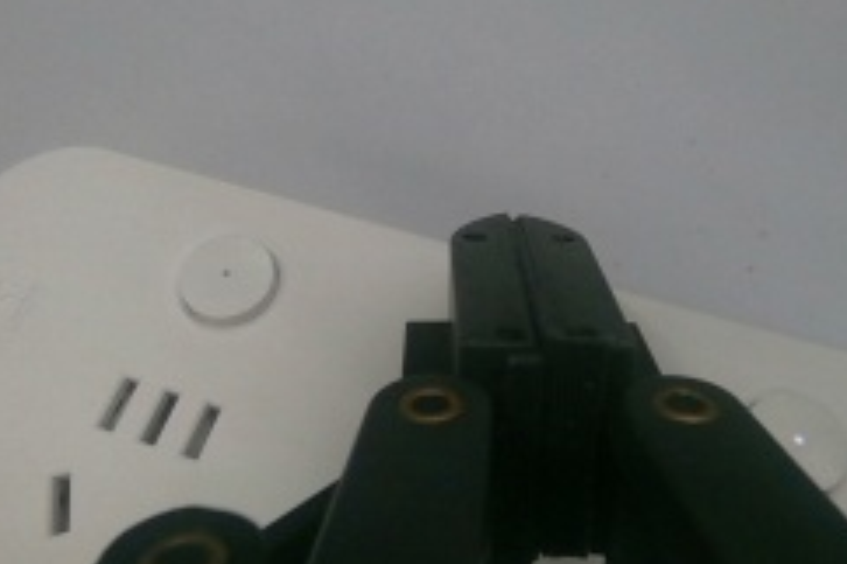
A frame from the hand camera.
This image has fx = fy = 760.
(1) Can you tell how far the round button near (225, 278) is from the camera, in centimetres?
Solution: 11.3
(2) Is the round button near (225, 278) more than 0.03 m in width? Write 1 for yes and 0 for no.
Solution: 0
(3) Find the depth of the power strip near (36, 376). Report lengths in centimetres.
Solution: 10.6
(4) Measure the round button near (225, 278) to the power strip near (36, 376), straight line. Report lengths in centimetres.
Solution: 2.9
